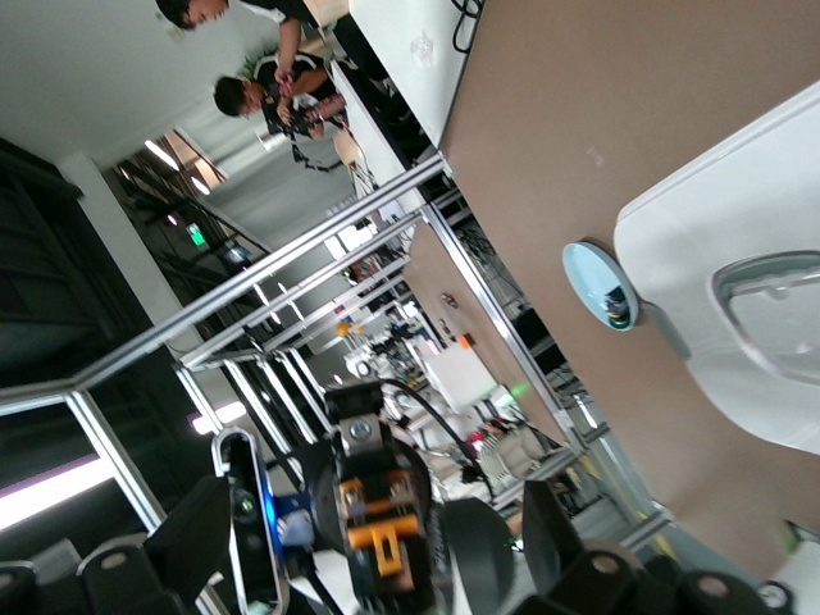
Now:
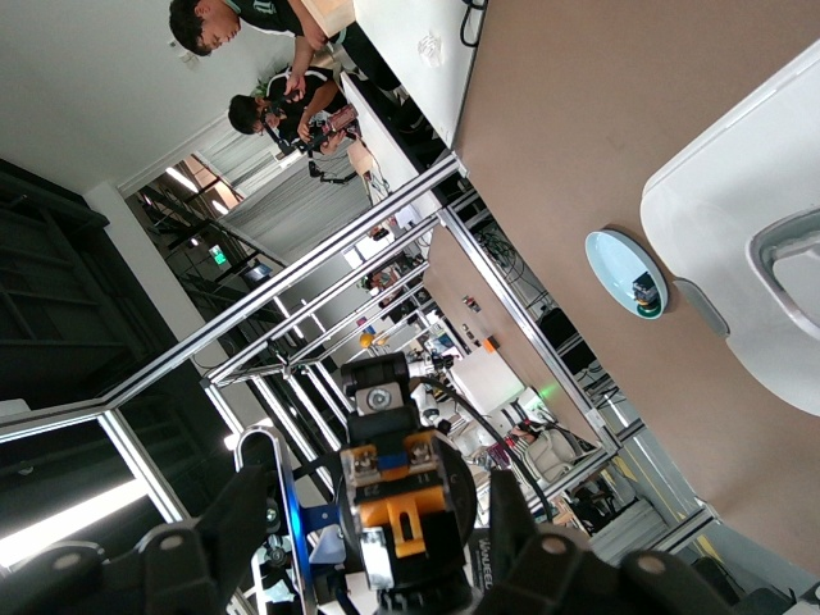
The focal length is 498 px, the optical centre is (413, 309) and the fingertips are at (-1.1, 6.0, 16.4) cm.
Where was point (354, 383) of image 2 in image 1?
[336, 409]
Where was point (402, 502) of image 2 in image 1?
[383, 528]
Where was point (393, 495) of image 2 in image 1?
[376, 523]
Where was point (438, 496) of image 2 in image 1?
[413, 524]
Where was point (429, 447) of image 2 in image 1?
[406, 482]
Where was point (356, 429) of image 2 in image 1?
[345, 466]
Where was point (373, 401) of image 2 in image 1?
[355, 432]
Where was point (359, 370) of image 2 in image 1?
[340, 398]
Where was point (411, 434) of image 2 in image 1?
[392, 471]
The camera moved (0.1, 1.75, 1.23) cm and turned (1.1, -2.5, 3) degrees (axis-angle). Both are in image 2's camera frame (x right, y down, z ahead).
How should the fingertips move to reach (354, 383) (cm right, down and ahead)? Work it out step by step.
In image 1: (336, 409)
Lens distortion: small
Corrected for the turn = (336, 409) rotated by (-1.1, 2.5, -3) degrees = (363, 422)
Parallax in y = 422 − 383 = 39 px
Pixels from centre = 422 − 309 = 113 px
Depth = (focal length × move down − pixels from centre × move ahead) / parallax = (498 × 1.75 − 113 × 1.23) / 39 = (871.5 − 138.99) / 39 = 732.51 / 39 = 18.8 cm
Right of the camera = (x − centre x) × depth / focal length = (354 − 413) × 18.8 / 498 = -2.2 cm
Down from the camera = (y − centre y) × depth / focal length = (383 − 309) × 18.8 / 498 = 2.8 cm
Offset = (right, down, depth) − fingertips = (-2.2, 2.8, 18.8) − (-1.1, 6.0, 16.4) = (-1.1, -3.2, 2.4) cm
If I closed now, would that point be between the fingertips? no
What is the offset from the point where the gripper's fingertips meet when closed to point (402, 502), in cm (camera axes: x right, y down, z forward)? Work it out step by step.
In image 1: (383, 528)
Lens distortion: small
Corrected for the turn = (383, 528) rotated by (-1.1, 2.5, -3) degrees = (416, 540)
Parallax in y = 540 − 502 = 38 px
Pixels from centre = 540 − 309 = 231 px
Depth = (focal length × move down − pixels from centre × move ahead) / parallax = (498 × 1.75 − 231 × 1.23) / 38 = (871.5 − 284.13) / 38 = 587.37 / 38 = 15.5 cm
Right of the camera = (x − centre x) × depth / focal length = (402 − 413) × 15.5 / 498 = -0.3 cm
Down from the camera = (y − centre y) × depth / focal length = (502 − 309) × 15.5 / 498 = 6.0 cm
Offset = (right, down, depth) − fingertips = (-0.3, 6.0, 15.5) − (-1.1, 6.0, 16.4) = (0.8, 0.0, -0.9) cm
If I closed now, would that point be between the fingertips? yes
